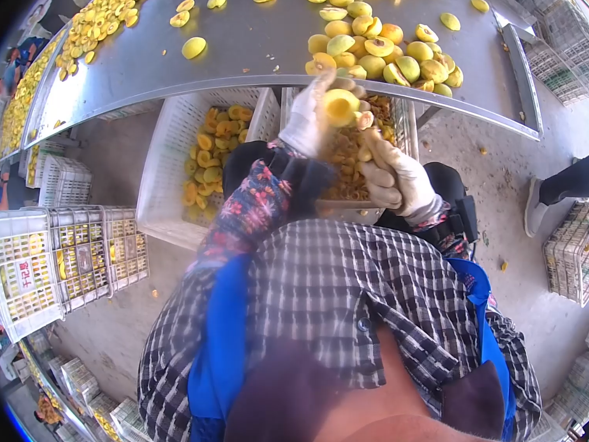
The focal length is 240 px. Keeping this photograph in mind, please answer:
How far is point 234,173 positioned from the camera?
1.521 feet

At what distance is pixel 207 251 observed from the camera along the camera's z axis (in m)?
0.309

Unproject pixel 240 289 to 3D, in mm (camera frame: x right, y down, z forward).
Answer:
(-53, 63, 217)

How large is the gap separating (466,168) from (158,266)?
1.461 meters

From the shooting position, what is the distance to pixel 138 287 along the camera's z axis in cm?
107.0

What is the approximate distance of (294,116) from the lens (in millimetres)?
309

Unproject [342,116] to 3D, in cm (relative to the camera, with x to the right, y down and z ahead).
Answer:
(6.7, -15.4, 32.5)

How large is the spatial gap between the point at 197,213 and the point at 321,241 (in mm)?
784

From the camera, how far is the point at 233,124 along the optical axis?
2.772 ft

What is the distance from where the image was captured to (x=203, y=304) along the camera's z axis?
201 millimetres

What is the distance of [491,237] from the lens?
2.412 feet

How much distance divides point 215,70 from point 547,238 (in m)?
1.484

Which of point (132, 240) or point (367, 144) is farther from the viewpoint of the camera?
point (132, 240)

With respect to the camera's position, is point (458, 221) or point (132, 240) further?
point (132, 240)

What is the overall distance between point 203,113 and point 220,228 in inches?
30.00

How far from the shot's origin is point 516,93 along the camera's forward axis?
1.172ft

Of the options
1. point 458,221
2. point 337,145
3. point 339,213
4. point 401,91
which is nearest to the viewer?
point 458,221

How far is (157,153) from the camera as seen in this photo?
68.6 centimetres

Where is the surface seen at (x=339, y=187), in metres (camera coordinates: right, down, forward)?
(0.131, -0.099, 0.690)

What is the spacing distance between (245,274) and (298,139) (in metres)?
0.186

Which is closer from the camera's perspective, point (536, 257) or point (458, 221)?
point (458, 221)

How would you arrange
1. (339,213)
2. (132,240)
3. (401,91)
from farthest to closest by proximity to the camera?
(132,240)
(339,213)
(401,91)

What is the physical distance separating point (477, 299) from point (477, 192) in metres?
0.775
